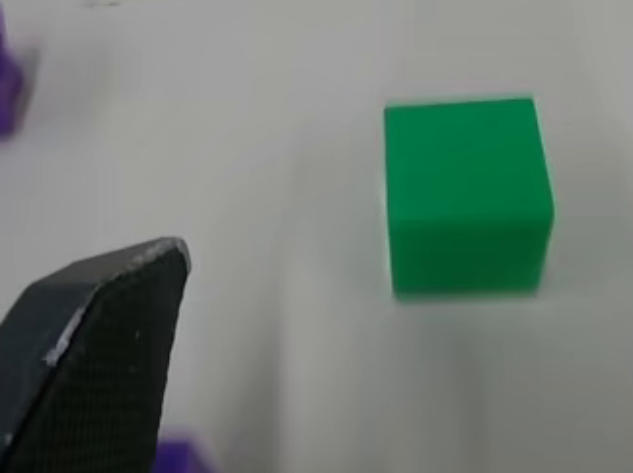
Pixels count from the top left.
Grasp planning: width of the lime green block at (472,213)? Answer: about 0.027 meters
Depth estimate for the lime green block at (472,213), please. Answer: about 0.129 meters
